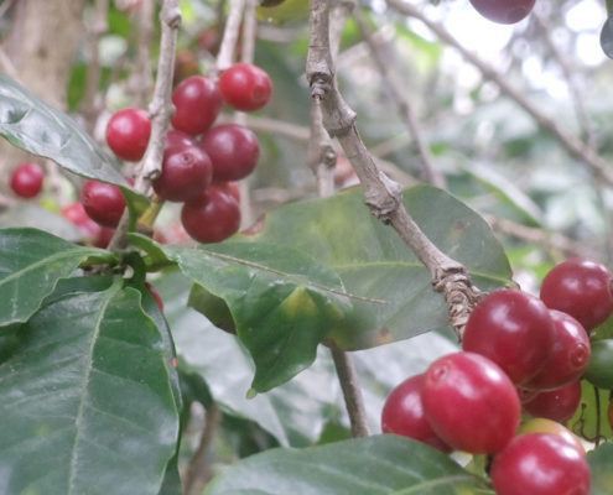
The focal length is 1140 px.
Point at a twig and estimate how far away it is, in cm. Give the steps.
Location: (400, 100)
Edge pixels: (357, 9), (442, 188)
Apparent span = √((442 − 357)² + (188 − 9)²) = 198 px
Physical span ≈ 6.7 cm
Distance = focal length × physical span ÷ apparent span = 1140 × 6.7 ÷ 198 = 38.6 cm
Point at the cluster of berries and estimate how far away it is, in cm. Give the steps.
Location: (190, 155)
Edge pixels: (88, 232), (269, 81)
Apparent span = √((269 − 88)² + (232 − 81)²) = 236 px
Physical span ≈ 5.4 cm
Distance = focal length × physical span ÷ apparent span = 1140 × 5.4 ÷ 236 = 26.1 cm
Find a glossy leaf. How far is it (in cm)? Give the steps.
Location: (300, 392)
Edge pixels: (178, 353), (453, 350)
Apparent span = √((453 − 178)² + (353 − 350)²) = 275 px
Physical span ≈ 6.8 cm
Distance = focal length × physical span ÷ apparent span = 1140 × 6.8 ÷ 275 = 28.2 cm
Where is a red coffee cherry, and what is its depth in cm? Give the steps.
Location: (471, 402)
Edge pixels: (436, 360), (504, 444)
Apparent span = √((504 − 436)² + (444 − 360)²) = 108 px
Physical span ≈ 1.7 cm
Distance = focal length × physical span ÷ apparent span = 1140 × 1.7 ÷ 108 = 17.9 cm
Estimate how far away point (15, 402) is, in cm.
20.4
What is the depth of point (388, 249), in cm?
24.1
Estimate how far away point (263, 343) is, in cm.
21.5
